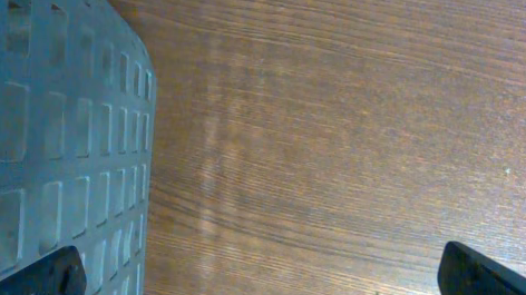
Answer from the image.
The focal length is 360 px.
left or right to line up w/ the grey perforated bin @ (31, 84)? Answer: The answer is left.
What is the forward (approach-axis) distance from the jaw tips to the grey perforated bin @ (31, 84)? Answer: 2.2 inches forward.
